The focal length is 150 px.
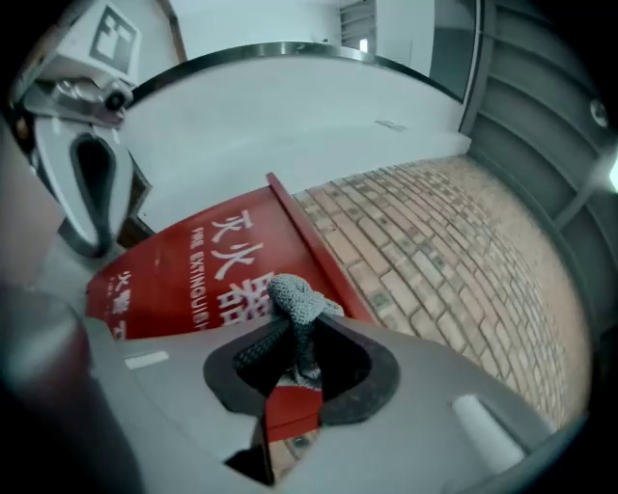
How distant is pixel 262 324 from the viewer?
82mm

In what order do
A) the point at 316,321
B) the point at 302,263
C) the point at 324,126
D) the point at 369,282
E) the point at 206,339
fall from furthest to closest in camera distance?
1. the point at 324,126
2. the point at 369,282
3. the point at 302,263
4. the point at 316,321
5. the point at 206,339

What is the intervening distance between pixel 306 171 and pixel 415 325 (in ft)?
1.999

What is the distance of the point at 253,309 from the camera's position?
0.136m

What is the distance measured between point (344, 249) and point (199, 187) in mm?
523

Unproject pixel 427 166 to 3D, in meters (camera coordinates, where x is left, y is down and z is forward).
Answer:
(-0.742, -0.467, 0.697)

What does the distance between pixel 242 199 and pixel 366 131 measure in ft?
2.161

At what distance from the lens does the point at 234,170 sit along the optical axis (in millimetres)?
448

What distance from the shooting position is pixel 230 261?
0.169m

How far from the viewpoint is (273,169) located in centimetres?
49.6

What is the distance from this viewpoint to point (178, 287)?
5.89 inches

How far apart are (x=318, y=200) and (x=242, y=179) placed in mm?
282

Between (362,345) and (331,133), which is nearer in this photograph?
(362,345)

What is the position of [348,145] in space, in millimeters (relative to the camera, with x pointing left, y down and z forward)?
(-176, -421, 558)

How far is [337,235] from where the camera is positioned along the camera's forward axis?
43.0 cm

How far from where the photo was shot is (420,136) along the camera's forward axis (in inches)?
26.30

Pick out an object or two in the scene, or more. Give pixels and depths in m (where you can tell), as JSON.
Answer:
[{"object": "grey knitted cloth", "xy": [293, 301], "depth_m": 0.099}, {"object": "brick wall", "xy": [454, 245]}]

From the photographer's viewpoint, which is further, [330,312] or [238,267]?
[238,267]
